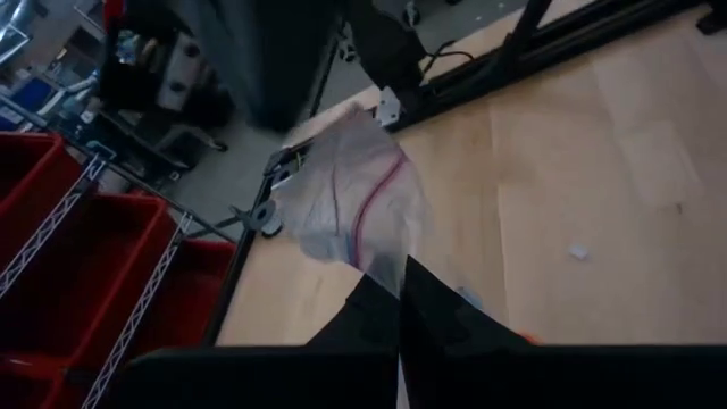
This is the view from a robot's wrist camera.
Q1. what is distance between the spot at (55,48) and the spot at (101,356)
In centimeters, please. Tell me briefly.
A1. From the spot at (55,48) to the spot at (101,356) it is 418.1 centimeters.

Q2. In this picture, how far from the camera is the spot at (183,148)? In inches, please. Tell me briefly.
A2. In camera coordinates, the spot at (183,148) has a depth of 149.5 inches.

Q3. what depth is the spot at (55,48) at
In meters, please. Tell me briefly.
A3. Relative to the camera, the spot at (55,48) sits at a depth of 3.738 meters.

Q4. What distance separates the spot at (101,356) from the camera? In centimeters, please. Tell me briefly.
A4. The distance from the camera to the spot at (101,356) is 104.0 centimeters.

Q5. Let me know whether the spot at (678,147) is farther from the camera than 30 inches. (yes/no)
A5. No

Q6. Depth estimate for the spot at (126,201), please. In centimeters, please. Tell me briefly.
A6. The z-distance from the camera to the spot at (126,201) is 127.6 centimeters.

